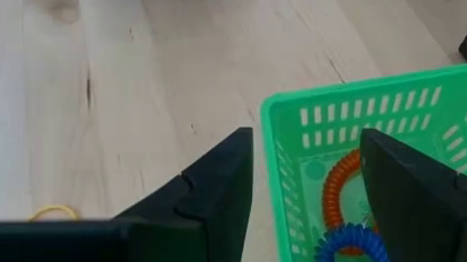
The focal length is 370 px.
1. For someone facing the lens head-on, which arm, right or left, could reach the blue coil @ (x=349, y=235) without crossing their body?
left
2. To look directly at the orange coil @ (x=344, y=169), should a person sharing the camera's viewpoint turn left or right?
right
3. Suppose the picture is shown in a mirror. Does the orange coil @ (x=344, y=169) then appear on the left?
yes
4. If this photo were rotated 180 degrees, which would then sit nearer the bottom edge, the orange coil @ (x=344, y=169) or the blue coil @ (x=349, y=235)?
the orange coil
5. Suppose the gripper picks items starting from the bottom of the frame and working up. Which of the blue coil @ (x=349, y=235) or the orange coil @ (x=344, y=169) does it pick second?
the orange coil
